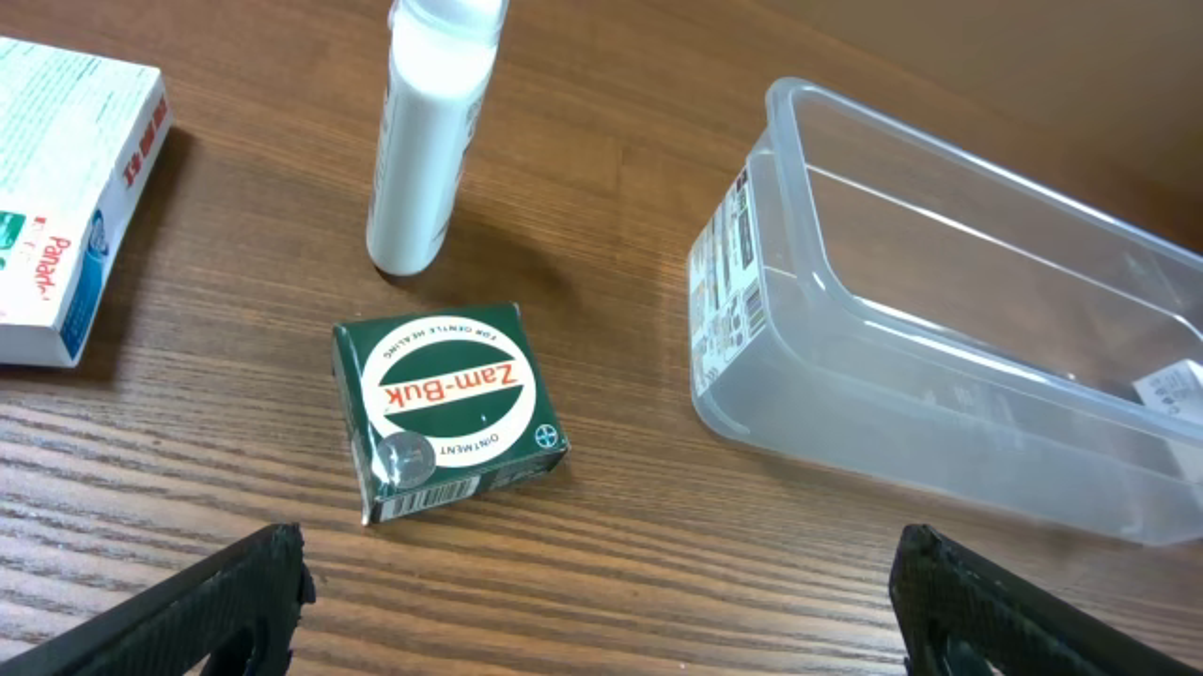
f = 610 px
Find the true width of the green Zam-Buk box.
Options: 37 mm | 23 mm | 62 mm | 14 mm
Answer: 62 mm
